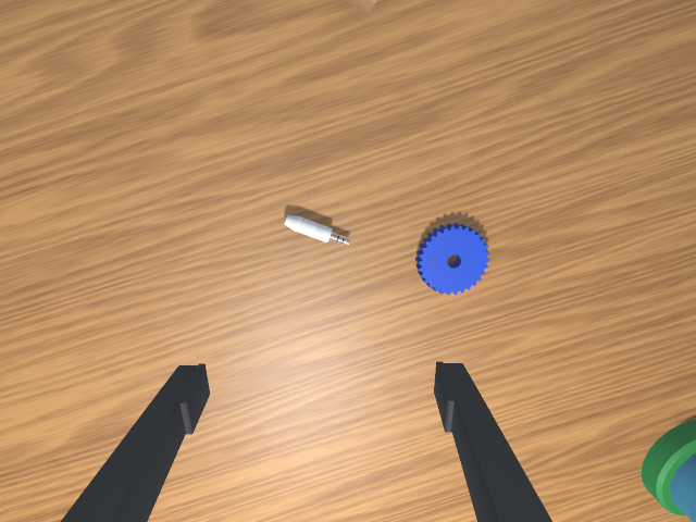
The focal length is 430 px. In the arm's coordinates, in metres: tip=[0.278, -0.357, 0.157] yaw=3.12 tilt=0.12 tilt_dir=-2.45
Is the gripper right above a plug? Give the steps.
Plug: pixel (312, 228)
Spot straight below the gripper: (314, 248)
Gap right in the picture ~ 0.000 m
Gap up in the picture ~ 0.016 m
Picture right, in the arm's axes = (cos(yaw), sin(yaw)) = (cos(3.12), sin(3.12)) = (-1.000, 0.022)
Picture up, in the arm's axes = (-sin(yaw), cos(yaw)) = (-0.022, -1.000)
Move = gap right * picture right + gap up * picture up = 0.000 * (-1.000, 0.022) + 0.016 * (-0.022, -1.000) = (0.000, -0.016) m
New position = tip + move = (0.278, -0.357) + (0.000, -0.016) = (0.278, -0.373) m
Distance to move = sqrt(0.000**2 + (-0.016)**2) = 0.016 m
Lined up (within 0.02 m)? 0.016 < 0.02, so yes
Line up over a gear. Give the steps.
Gear: pixel (446, 248)
Spot straight below the gripper: (314, 248)
Gap right in the picture ~ 0.088 m
Gap up in the picture ~ 0.000 m
Picture right, in the arm's axes = (cos(yaw), sin(yaw)) = (cos(3.12), sin(3.12)) = (-1.000, 0.022)
Picture up, in the arm's axes = (-sin(yaw), cos(yaw)) = (-0.022, -1.000)
Move = gap right * picture right + gap up * picture up = 0.088 * (-1.000, 0.022) + 0.000 * (-0.022, -1.000) = (-0.088, 0.002) m
New position = tip + move = (0.278, -0.357) + (-0.088, 0.002) = (0.190, -0.355) m
Distance to move = sqrt((-0.088)**2 + 0.002**2) = 0.088 m
Lined up before moving (within 0.02 m)? 0.088 >= 0.02, so no
